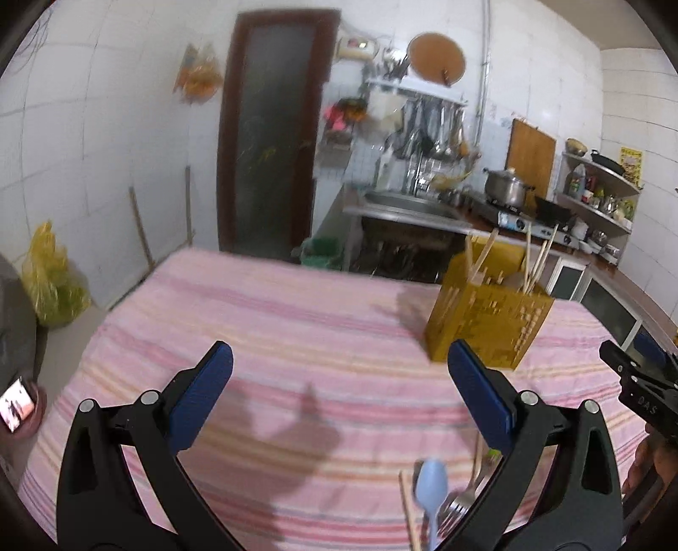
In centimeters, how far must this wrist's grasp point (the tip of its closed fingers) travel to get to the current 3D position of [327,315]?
25.7

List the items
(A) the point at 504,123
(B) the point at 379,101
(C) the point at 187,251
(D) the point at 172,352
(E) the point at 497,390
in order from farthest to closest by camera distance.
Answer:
(A) the point at 504,123 > (B) the point at 379,101 > (C) the point at 187,251 > (D) the point at 172,352 > (E) the point at 497,390

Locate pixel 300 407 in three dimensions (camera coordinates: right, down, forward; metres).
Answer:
(-0.040, 0.142, 0.244)

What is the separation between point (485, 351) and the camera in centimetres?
30.8

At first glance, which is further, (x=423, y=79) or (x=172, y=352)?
(x=423, y=79)

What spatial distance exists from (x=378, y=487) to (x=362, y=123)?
1.514 metres

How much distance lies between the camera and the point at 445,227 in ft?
3.244

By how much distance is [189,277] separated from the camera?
40.3 centimetres

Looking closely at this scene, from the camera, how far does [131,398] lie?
0.188 metres

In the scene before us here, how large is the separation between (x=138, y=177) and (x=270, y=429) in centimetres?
138.9

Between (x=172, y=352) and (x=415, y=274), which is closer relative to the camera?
(x=172, y=352)

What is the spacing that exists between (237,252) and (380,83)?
143.4cm

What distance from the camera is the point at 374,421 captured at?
0.785ft

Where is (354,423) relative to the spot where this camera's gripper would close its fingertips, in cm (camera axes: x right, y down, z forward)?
(1.6, 12.2, 10.4)

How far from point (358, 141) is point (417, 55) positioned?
2.210 ft

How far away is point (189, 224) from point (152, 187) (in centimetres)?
51.1

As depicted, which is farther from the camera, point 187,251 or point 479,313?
point 187,251

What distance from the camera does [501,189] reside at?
1097mm

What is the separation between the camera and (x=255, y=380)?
10.32 inches

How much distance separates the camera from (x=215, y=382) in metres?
0.087

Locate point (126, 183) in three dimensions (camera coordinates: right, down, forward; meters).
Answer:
(-1.034, -0.420, 0.907)

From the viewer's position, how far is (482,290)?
0.271m

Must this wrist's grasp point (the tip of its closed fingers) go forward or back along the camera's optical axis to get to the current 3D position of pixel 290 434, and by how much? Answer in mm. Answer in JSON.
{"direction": "forward", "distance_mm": 83}

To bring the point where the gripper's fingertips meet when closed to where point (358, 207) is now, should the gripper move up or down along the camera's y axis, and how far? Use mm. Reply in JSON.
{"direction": "up", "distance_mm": 279}

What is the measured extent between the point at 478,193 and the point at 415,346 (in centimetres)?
142.7

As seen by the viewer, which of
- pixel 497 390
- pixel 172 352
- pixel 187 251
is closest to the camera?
pixel 497 390

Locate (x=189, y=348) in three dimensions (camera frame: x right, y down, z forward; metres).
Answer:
(-0.185, 0.097, 0.276)
